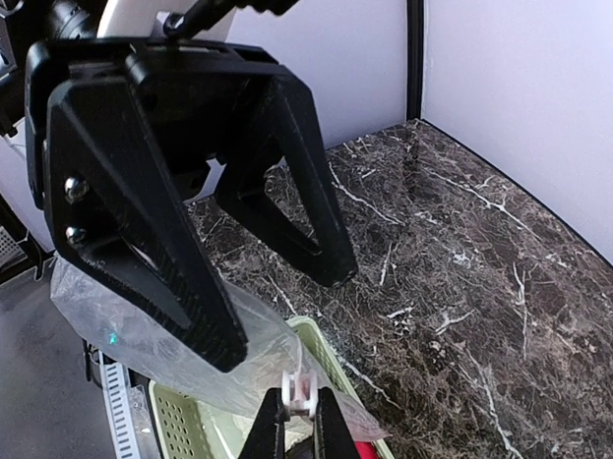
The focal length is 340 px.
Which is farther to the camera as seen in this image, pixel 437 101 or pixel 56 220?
pixel 437 101

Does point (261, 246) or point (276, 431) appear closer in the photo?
point (276, 431)

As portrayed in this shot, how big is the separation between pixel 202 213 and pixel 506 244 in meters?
0.570

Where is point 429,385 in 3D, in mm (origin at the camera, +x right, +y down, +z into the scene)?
(155, 195, 373)

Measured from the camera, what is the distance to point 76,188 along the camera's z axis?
0.074 metres

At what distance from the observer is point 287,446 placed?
29.0 centimetres

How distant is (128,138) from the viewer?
6.8 cm

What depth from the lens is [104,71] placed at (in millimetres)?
76

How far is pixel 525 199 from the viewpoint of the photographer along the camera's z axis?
574mm

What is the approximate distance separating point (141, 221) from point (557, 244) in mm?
642

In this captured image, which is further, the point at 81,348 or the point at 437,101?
the point at 437,101

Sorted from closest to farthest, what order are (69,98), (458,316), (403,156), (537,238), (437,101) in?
1. (69,98)
2. (458,316)
3. (537,238)
4. (403,156)
5. (437,101)

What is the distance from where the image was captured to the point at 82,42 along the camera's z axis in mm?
73

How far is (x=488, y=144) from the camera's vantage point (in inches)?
26.40

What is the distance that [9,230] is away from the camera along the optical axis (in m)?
0.527

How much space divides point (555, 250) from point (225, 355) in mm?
609

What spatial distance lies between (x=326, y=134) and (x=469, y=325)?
1.811ft

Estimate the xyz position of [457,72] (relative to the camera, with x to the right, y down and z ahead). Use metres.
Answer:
(0.346, -0.360, 0.664)

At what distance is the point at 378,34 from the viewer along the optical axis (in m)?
0.684

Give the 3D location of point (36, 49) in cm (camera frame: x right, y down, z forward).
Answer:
(-7.7, -5.2, 6.5)

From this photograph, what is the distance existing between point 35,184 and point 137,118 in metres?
0.058

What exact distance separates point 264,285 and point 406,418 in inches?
11.25

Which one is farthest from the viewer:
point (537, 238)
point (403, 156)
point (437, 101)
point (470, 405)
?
point (437, 101)
